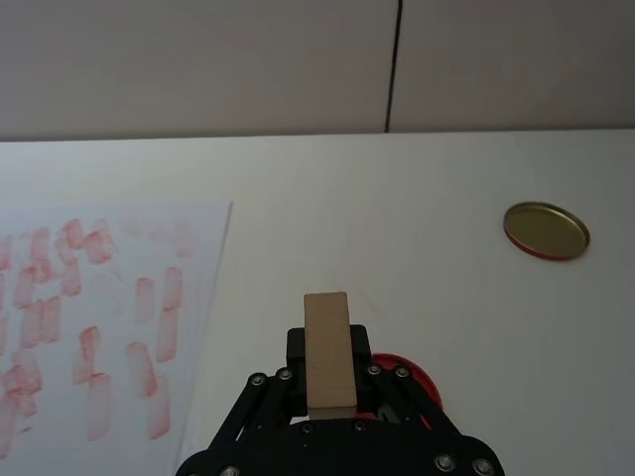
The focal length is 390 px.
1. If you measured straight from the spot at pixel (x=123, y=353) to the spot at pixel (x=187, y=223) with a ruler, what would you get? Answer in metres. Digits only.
0.118
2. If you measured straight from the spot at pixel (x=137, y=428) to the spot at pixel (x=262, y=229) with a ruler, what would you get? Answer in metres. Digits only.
0.168
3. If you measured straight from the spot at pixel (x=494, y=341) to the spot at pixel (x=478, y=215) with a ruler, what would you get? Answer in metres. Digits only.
0.118
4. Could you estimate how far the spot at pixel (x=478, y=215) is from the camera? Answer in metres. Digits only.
0.337
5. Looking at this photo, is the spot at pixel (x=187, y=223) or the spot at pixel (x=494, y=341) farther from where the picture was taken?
spot at pixel (x=187, y=223)
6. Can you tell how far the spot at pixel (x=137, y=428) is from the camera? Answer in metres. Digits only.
0.229
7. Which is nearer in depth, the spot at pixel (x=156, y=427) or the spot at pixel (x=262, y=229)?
spot at pixel (x=156, y=427)
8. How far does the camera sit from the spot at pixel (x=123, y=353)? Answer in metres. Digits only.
0.260
